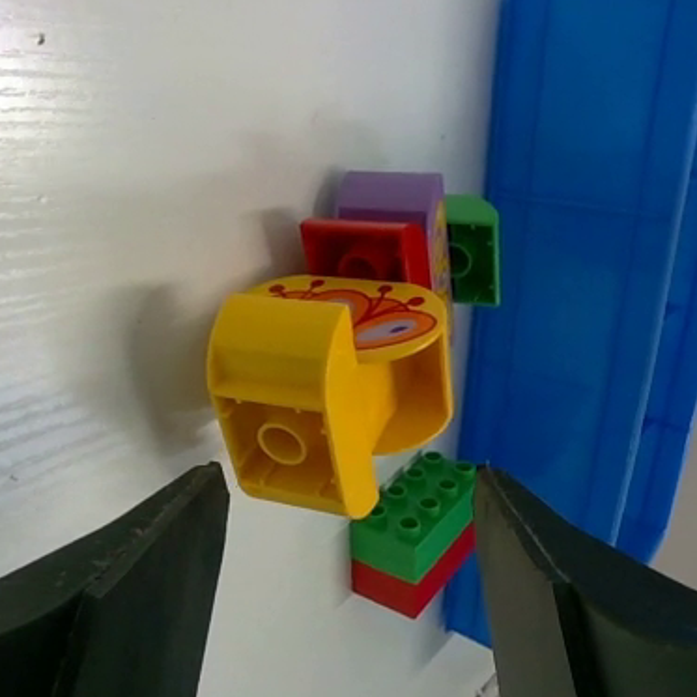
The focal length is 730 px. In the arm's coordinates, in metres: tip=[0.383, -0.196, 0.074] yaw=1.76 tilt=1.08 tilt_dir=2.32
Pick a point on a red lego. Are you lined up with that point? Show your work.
Red lego: pixel (357, 249)
Where the gripper would land if lowered straight down: (122, 410)
Offset right in the picture ≈ 0.066 m
Offset up in the picture ≈ 0.031 m
Picture right, in the arm's axes = (cos(yaw), sin(yaw)) = (cos(1.76), sin(1.76)) = (-0.188, 0.982)
Picture up, in the arm's axes = (-sin(yaw), cos(yaw)) = (-0.982, -0.188)
Move = offset right × picture right + offset up × picture up = 0.066 × (-0.188, 0.982) + 0.031 × (-0.982, -0.188) = (-0.043, 0.059) m
Goal = tip + move = (0.383, -0.196) + (-0.043, 0.059) = (0.340, -0.137) m
Distance to move = √((-0.043)² + 0.059²) = 0.073 m
Lined up (within 0.02 m)? 0.073 ≥ 0.02, so no
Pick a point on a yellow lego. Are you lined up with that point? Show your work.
Yellow lego: pixel (331, 384)
Where the gripper would land if lowered straight down: (122, 410)
Offset right in the picture ≈ 0.018 m
Offset up in the picture ≈ 0.012 m
Picture right, in the arm's axes = (cos(yaw), sin(yaw)) = (cos(1.76), sin(1.76)) = (-0.188, 0.982)
Picture up, in the arm's axes = (-sin(yaw), cos(yaw)) = (-0.982, -0.188)
Move = offset right × picture right + offset up × picture up = 0.018 × (-0.188, 0.982) + 0.012 × (-0.982, -0.188) = (-0.015, 0.015) m
Goal = tip + move = (0.383, -0.196) + (-0.015, 0.015) = (0.368, -0.181) m
Distance to move = √((-0.015)² + 0.015²) = 0.021 m
Lined up (within 0.02 m)? 0.021 ≥ 0.02, so no
